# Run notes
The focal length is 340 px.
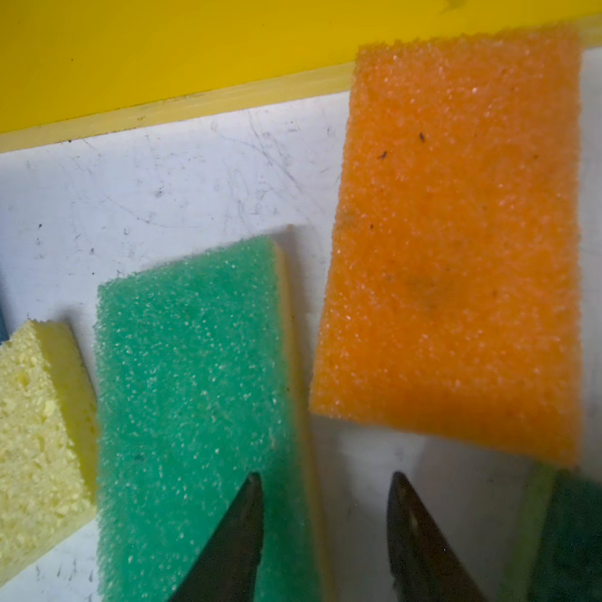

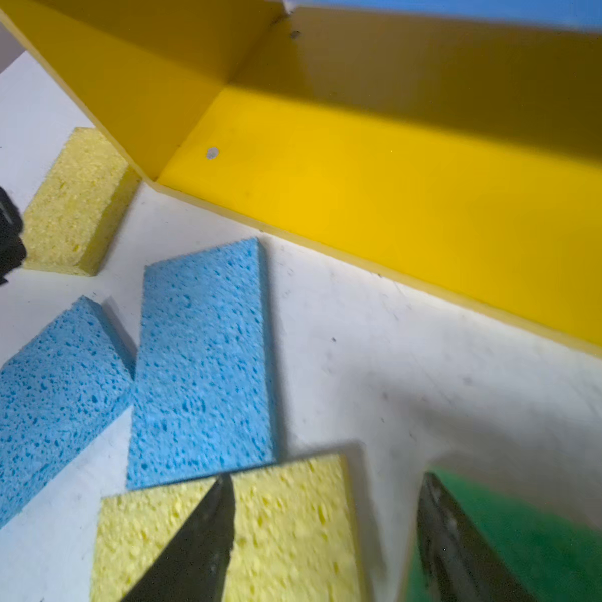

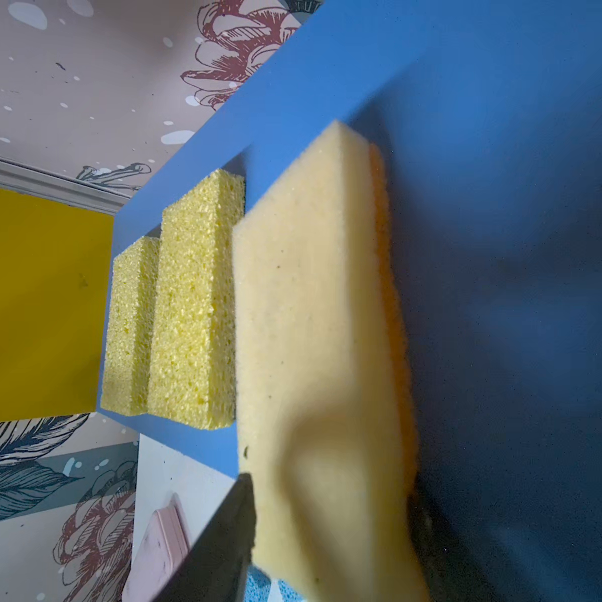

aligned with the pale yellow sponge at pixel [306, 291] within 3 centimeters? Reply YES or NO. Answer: NO
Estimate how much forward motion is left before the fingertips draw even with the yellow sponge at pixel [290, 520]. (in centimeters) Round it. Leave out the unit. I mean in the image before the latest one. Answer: 3
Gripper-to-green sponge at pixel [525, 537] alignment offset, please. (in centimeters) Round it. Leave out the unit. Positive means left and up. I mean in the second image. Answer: -7, -4
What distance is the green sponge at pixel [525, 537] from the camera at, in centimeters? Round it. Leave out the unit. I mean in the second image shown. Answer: 13
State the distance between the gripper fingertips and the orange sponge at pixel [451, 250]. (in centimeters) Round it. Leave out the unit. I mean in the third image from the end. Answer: 7
